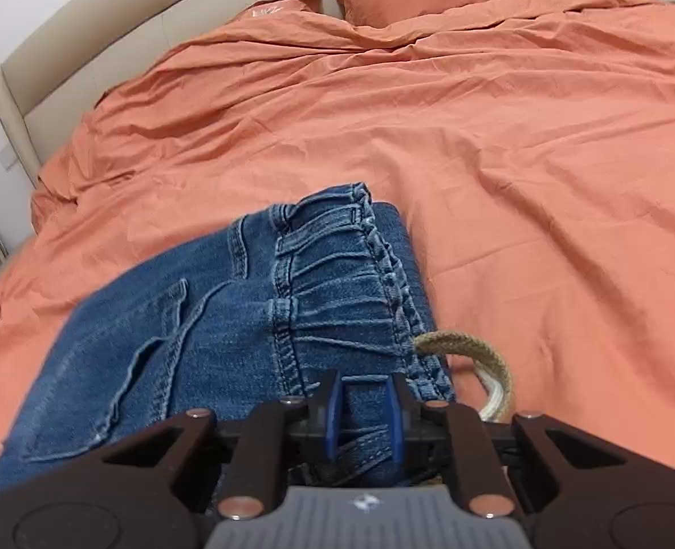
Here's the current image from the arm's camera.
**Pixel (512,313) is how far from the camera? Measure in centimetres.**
19.0 centimetres

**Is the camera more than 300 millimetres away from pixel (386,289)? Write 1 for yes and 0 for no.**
0

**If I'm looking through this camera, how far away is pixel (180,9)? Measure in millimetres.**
1006 millimetres

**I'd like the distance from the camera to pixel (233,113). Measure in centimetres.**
76.2 centimetres

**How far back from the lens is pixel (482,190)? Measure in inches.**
10.8 inches

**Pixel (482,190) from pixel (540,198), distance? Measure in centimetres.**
4.8 centimetres

